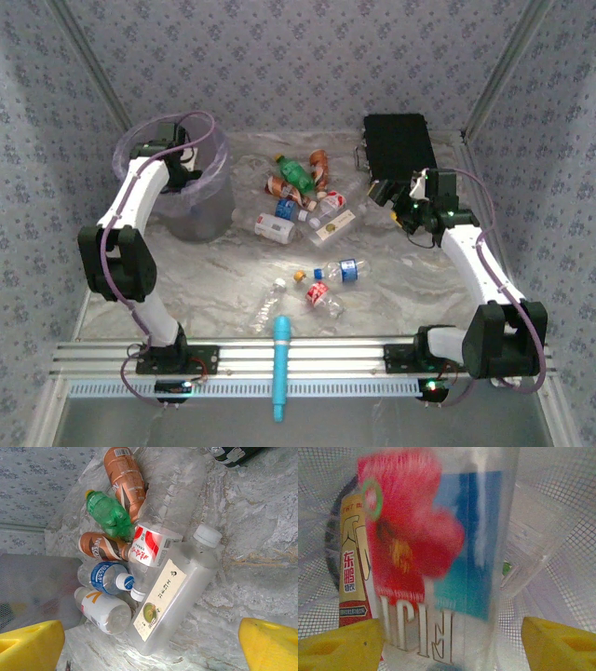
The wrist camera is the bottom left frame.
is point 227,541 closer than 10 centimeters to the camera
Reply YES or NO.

NO

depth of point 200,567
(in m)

0.21 meters

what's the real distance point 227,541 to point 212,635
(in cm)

13 centimeters

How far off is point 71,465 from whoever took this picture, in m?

0.54 meters

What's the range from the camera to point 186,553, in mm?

214 millimeters

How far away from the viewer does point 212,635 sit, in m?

0.25 meters

